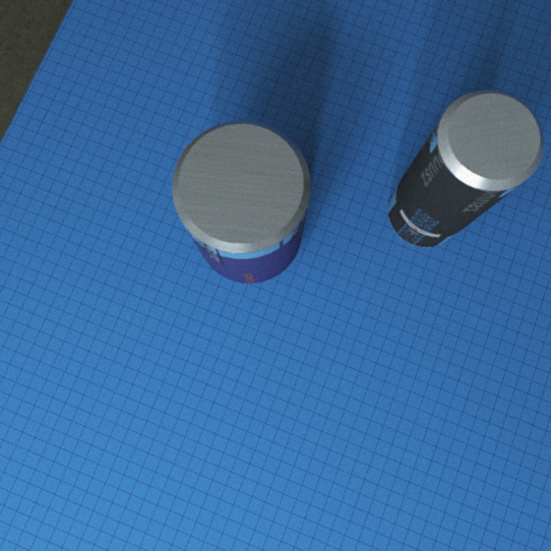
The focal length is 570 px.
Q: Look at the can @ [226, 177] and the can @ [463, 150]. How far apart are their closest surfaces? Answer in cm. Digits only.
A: 6.2
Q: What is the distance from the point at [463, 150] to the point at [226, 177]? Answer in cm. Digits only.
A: 12.0
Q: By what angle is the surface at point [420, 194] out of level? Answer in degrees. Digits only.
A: 90
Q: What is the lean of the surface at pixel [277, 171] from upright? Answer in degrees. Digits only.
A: 90
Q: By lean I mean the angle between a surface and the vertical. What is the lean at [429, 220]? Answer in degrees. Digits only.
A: 0
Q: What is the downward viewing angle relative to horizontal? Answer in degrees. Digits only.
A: 80
